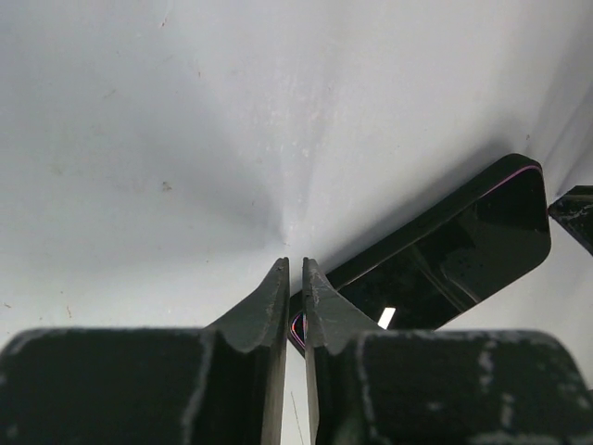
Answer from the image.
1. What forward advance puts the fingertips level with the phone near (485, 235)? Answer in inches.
Looking down the gripper's axis, the fingertips are behind the phone near (485, 235) by 1.2 in.
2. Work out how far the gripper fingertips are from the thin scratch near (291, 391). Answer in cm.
The Euclidean distance from the gripper fingertips to the thin scratch near (291, 391) is 9.4 cm.
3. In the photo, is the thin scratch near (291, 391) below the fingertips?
Yes.
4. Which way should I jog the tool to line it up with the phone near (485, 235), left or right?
The phone near (485, 235) lies to the gripper's right.
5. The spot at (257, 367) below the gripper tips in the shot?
Yes.
